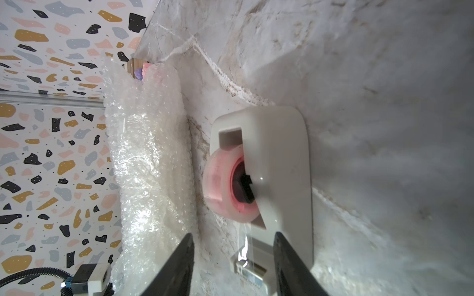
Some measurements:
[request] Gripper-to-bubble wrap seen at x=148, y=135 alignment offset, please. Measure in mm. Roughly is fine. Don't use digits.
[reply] ninety-three millimetres left, nineteen millimetres up
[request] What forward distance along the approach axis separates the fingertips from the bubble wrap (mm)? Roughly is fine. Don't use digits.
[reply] one hundred three millimetres
